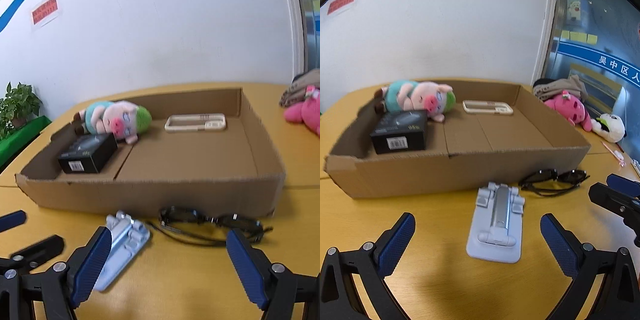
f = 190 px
Which is further off, point 110,166 or point 116,315? Answer in a sentence.
From the camera's viewpoint, the farther of point 110,166 and point 116,315 is point 110,166.
Which is further off, the black sunglasses at 234,221 or the stand at 122,247? Answer in a sentence.
From the camera's viewpoint, the farther of the black sunglasses at 234,221 and the stand at 122,247 is the stand.
Which is further off, point 74,181 or point 61,157? Answer in a sentence.
From the camera's viewpoint, the farther of point 74,181 and point 61,157 is point 61,157.
Which is further off, point 119,39 or point 106,191? Answer in a sentence.
From the camera's viewpoint, the farther of point 119,39 and point 106,191 is point 119,39.
Next, the distance between the black sunglasses at 234,221 and the stand at 122,247. Measure in cm. Reply in plain English.
Straight-line distance, the black sunglasses at 234,221 to the stand at 122,247: 13.7 cm.
Point 181,245: more than 10 cm from the lens or not? (yes/no)
Yes
